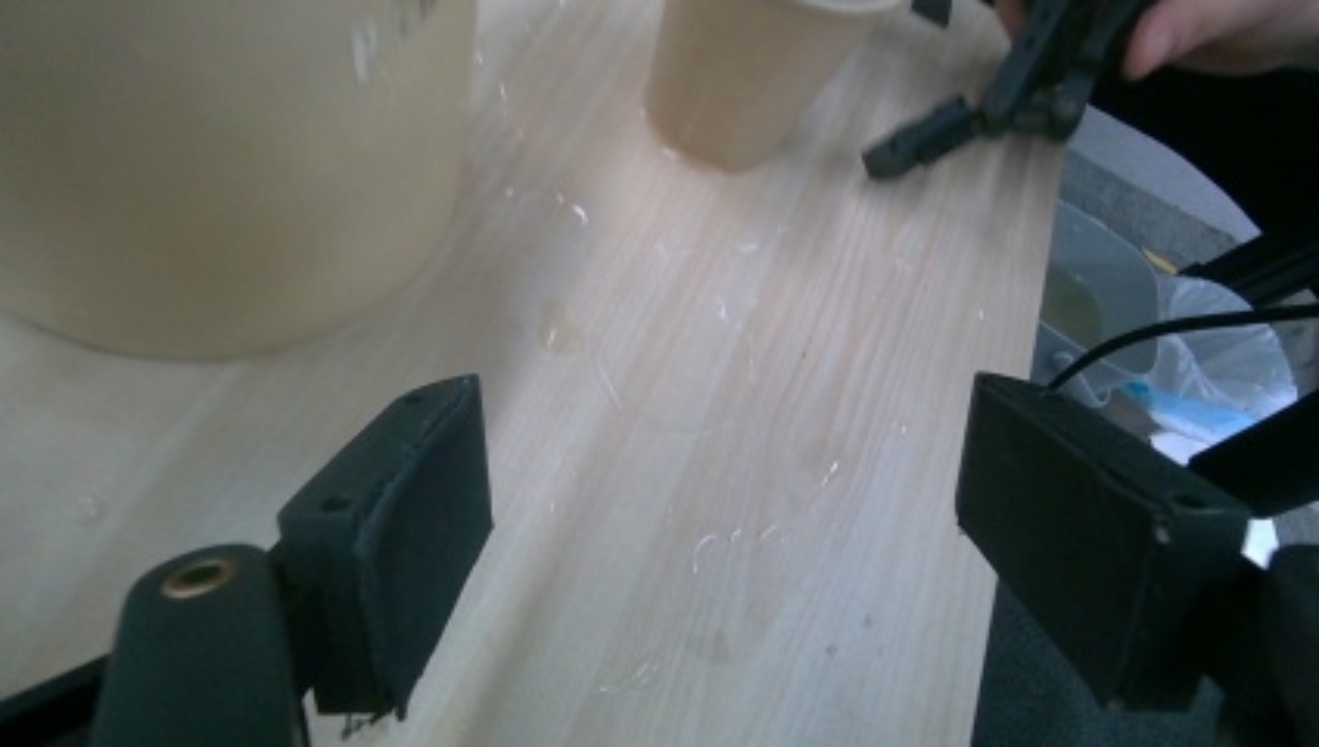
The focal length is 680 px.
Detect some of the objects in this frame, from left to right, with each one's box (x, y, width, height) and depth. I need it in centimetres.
- beige cup: [0, 0, 476, 358]; 11.5 cm
- beige cup: [644, 0, 252, 171]; 20.8 cm
- clear plastic bag: [1145, 277, 152, 143]; 92.5 cm

